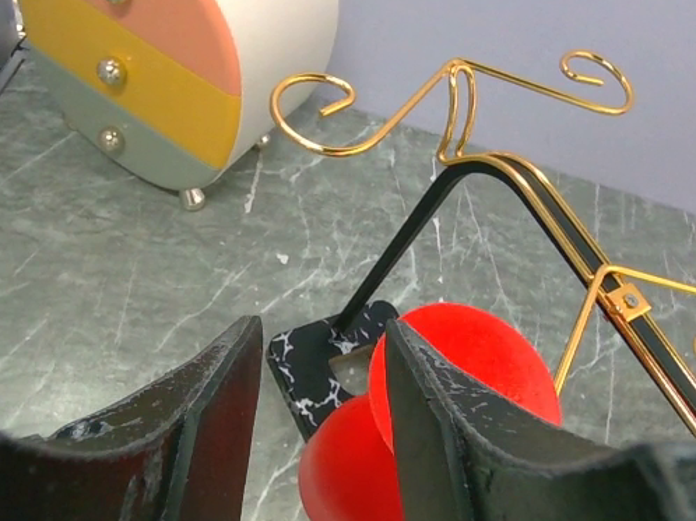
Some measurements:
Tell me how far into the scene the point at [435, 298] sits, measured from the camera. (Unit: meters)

0.599 meters.

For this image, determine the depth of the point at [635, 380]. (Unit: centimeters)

62.9 centimeters.

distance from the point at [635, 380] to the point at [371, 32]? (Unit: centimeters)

50.8 centimeters.

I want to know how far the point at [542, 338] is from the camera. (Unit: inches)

24.3 inches.

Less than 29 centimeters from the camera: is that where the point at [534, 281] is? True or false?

False.

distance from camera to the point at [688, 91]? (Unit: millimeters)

689 millimeters.

